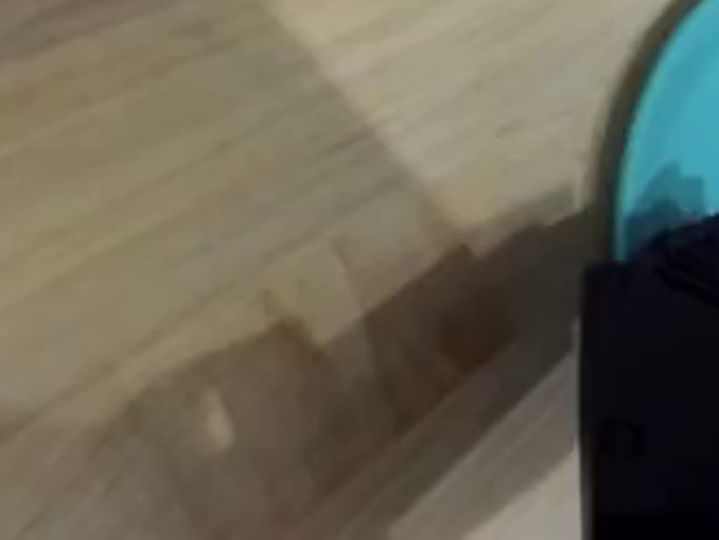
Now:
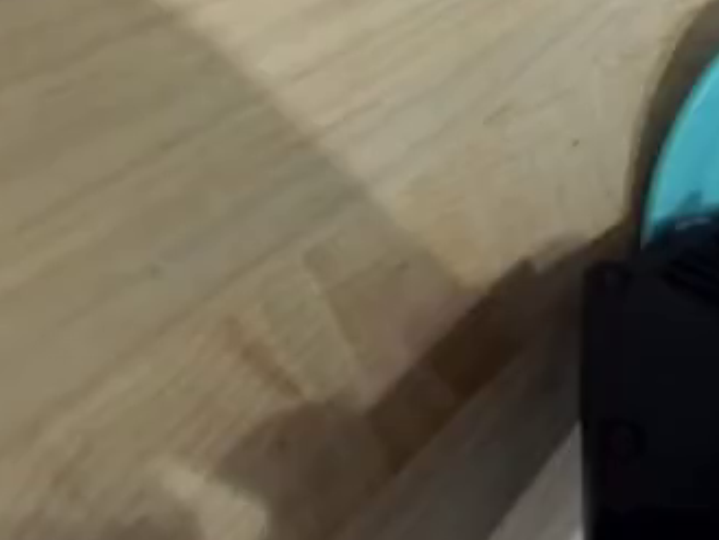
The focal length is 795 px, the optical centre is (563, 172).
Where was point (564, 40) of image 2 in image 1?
[575, 62]
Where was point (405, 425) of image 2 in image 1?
[411, 392]
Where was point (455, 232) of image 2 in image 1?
[465, 228]
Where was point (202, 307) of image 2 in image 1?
[244, 279]
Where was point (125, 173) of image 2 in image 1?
[189, 169]
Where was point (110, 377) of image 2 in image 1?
[168, 331]
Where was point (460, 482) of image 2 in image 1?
[458, 446]
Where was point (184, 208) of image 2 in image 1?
[234, 198]
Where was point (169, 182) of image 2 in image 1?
[223, 177]
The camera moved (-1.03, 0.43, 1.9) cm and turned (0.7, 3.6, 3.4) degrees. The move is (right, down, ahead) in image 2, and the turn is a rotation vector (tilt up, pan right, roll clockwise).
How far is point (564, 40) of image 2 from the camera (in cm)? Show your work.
Match in image 1: (575, 62)
Lens distortion: small
Corrected for the turn = (575, 62) rotated by (-0.7, -3.6, -3.4) degrees = (519, 73)
Shift in x = 519 - 564 = -45 px
Pixels from centre = 519 - 563 = -44 px
Depth = (focal length · move right - pixels from centre · move ahead) / shift = (795 · (-1.03) - (-44) · 1.9) / (-45) = (-818.85 - (-83.6)) / (-45) = -735.25 / (-45) = 16.3 cm
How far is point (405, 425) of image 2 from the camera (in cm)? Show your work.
Match in image 1: (411, 392)
Lens distortion: small
Corrected for the turn = (411, 392) rotated by (-0.7, -3.6, -3.4) degrees = (372, 416)
Shift in x = 372 - 405 = -33 px
Pixels from centre = 372 - 563 = -191 px
Depth = (focal length · move right - pixels from centre · move ahead) / shift = (795 · (-1.03) - (-191) · 1.9) / (-33) = (-818.85 - (-362.9)) / (-33) = -455.95 / (-33) = 13.8 cm
